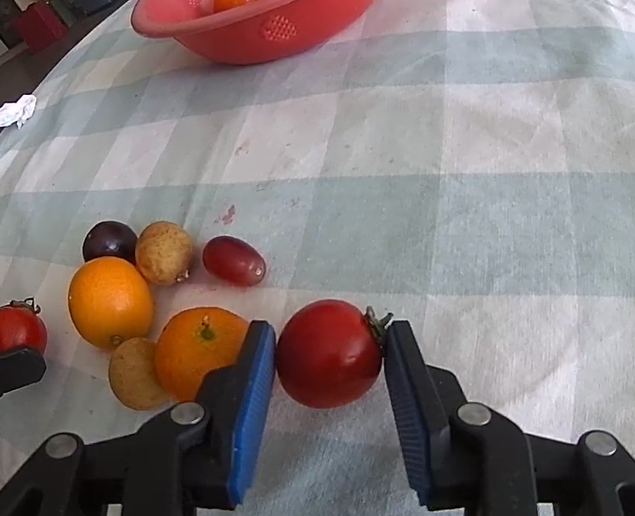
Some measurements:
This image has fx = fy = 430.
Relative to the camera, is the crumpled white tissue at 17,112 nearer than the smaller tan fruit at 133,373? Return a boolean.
false

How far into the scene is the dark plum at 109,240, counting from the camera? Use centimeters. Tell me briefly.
Somewhere near 18.7 cm.

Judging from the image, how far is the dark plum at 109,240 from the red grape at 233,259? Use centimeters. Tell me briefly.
That's roughly 7.0 cm.

